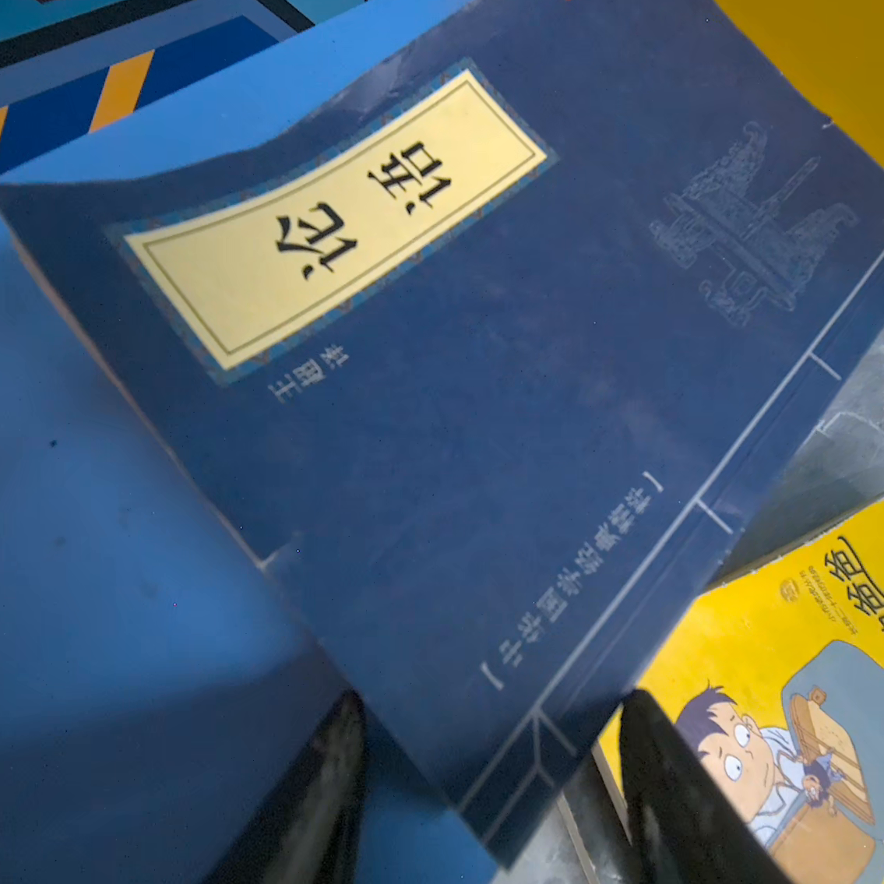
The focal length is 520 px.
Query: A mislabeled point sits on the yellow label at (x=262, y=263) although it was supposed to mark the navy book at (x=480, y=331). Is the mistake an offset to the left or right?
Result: Left
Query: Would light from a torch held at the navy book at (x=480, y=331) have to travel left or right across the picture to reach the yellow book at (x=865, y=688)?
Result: Right
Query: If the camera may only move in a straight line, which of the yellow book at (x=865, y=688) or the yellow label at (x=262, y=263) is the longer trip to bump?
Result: The yellow book
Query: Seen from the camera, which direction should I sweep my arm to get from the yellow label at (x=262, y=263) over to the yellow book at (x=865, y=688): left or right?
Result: Right
